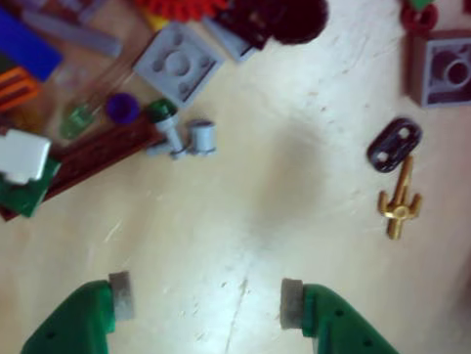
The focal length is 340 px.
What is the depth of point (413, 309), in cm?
18.6
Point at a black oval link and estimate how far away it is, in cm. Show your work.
Position in the image: (394, 145)
Opposite edges: (381, 131), (406, 156)
Size in the image = sqrt((406 - 381)^2 + (156 - 131)^2) = 35 px
True size: about 1.7 cm
Distance from the camera = focal length * true size / size in the image = 340 * 1.7 / 35 = 16.5 cm
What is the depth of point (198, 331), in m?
0.19
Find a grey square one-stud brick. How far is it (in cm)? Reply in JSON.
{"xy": [451, 66], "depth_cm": 13.7}
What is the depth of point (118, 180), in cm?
15.8
